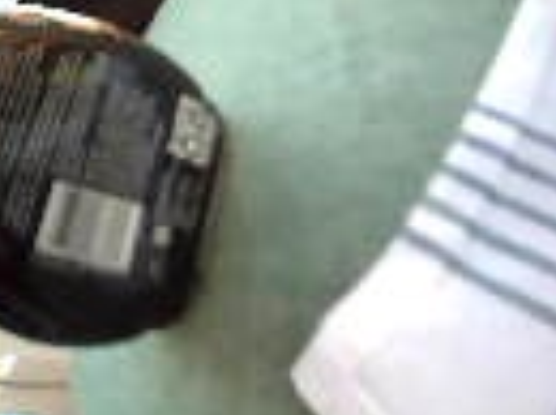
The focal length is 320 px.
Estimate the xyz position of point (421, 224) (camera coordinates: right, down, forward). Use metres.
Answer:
(0.035, 0.005, 0.077)

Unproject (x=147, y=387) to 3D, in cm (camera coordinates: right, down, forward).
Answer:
(-5.4, 8.2, 12.8)

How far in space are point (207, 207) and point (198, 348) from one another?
55mm

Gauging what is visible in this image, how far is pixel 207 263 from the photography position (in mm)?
126

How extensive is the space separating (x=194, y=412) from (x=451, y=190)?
11.0cm

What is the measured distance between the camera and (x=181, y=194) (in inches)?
4.51

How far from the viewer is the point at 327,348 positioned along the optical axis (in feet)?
0.273

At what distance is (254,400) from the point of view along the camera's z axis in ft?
0.306

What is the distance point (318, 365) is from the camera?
8.3 cm

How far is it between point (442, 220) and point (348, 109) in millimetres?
48

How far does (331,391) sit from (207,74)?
16.4 centimetres

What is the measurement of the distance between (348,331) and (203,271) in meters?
0.065

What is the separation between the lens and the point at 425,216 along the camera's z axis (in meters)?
0.077

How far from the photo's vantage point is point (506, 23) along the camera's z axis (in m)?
0.070

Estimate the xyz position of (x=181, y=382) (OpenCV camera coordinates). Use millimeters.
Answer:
(-34, 69, 116)

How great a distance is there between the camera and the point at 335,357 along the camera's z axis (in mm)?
81

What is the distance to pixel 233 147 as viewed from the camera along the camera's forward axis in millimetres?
137
